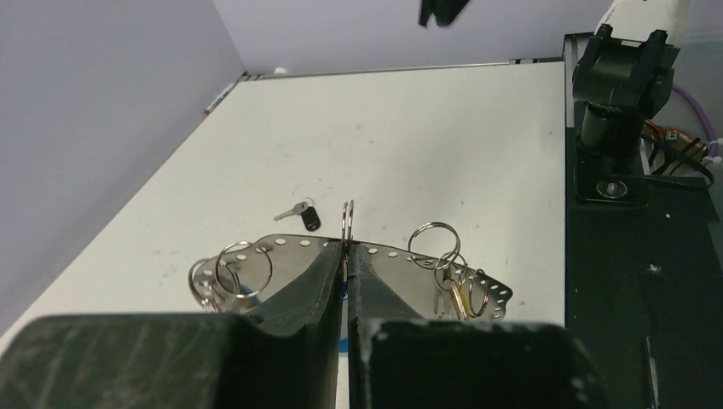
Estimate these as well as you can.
[request] Work out how far the spot at [180, 281] is from the camera's viewpoint. Measure in cm. A rough figure will do.
[reply] Around 50cm.
[request] Work out how far the spot at [465, 132] is from the camera's viewpoint. Measure in cm. A rough figure will do.
[reply] Around 56cm.
[request] Work out how far the spot at [96, 339] is from the camera's viewpoint. Measure in cm. A rough figure will do.
[reply] Around 3cm.
[request] Work out how far the spot at [545, 39] is from the camera's viewpoint. Measure in cm. A rough figure will do.
[reply] Around 67cm.
[request] Work out how far the spot at [542, 277] is from the camera's viewpoint. Measure in cm. A rough figure will do.
[reply] Around 38cm.
[request] Work out how far the spot at [429, 87] is from the camera's viewpoint. Measure in cm. A rough figure will do.
[reply] Around 68cm.
[request] The spot at [587, 130] is how far from the camera (cm)? A rough figure will do.
[reply] Around 44cm.
